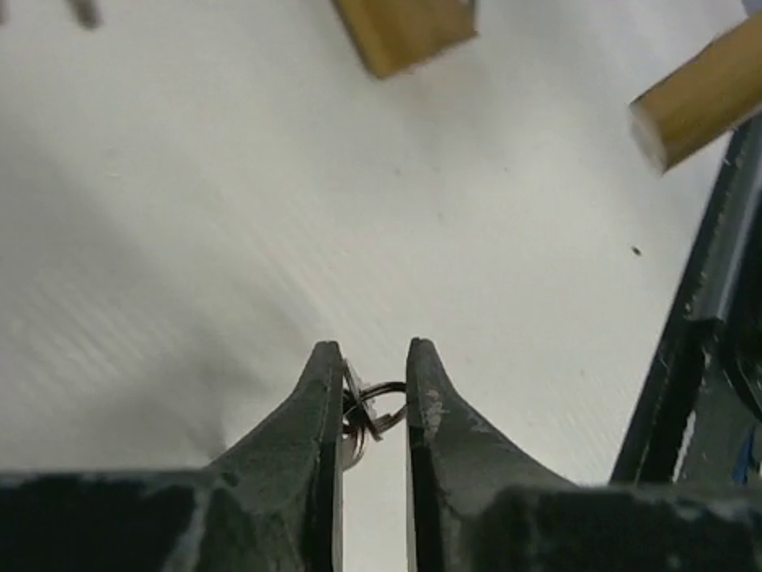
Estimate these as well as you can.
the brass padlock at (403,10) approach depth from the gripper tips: 5.1 inches
